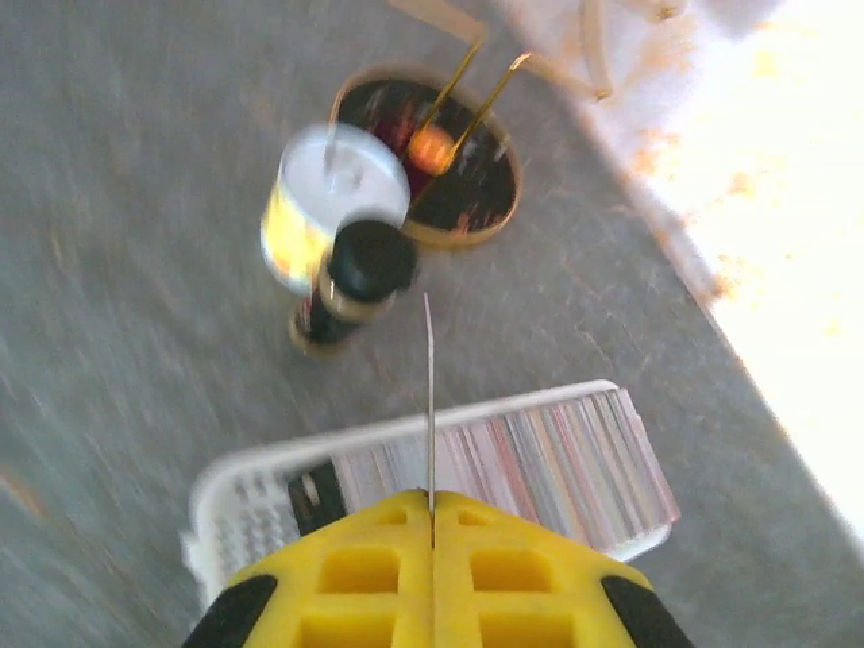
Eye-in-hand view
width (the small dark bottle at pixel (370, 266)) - 0.035 meters
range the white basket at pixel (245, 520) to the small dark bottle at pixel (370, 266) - 0.133 meters
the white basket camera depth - 0.246 meters
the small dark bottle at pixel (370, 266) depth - 0.234 meters
